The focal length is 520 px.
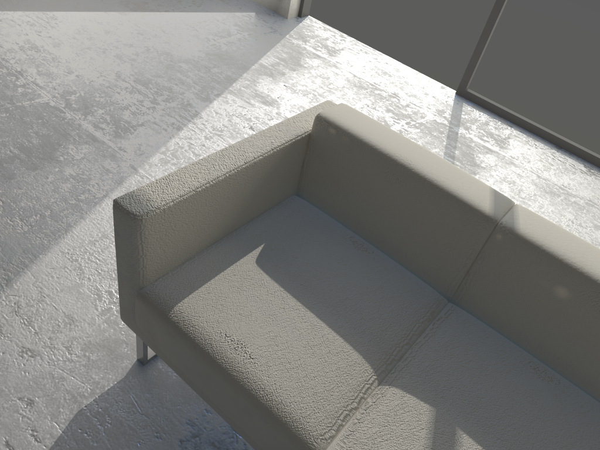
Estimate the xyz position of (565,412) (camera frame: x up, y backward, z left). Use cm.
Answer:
(-44, -121, -62)

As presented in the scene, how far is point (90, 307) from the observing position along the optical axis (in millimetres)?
1615

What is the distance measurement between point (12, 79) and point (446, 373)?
2316 mm

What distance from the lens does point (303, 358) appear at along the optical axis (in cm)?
118

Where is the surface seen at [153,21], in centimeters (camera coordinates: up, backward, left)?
(123, -315, 89)

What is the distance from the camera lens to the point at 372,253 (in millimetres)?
1480

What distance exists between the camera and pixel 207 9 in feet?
11.3

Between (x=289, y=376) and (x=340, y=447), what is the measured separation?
181 millimetres

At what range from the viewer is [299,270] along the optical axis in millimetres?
1370

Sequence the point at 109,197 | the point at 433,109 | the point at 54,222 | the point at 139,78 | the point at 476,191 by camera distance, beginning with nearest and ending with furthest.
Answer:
the point at 476,191 < the point at 54,222 < the point at 109,197 < the point at 139,78 < the point at 433,109

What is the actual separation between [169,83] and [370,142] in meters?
1.63

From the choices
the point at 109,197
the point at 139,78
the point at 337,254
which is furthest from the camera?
the point at 139,78

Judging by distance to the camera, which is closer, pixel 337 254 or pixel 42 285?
pixel 337 254

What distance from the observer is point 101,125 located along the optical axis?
230cm

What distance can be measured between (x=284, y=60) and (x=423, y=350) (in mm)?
2280

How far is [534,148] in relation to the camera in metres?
2.90

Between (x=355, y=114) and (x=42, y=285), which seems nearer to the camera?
(x=355, y=114)

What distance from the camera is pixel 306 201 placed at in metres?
1.61

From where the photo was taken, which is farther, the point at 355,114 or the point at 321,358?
the point at 355,114

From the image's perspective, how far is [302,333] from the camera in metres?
1.23

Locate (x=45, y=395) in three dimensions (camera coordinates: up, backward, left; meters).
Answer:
(-0.46, -1.39, 0.68)

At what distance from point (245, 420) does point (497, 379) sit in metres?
0.60

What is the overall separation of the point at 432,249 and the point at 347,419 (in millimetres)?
508
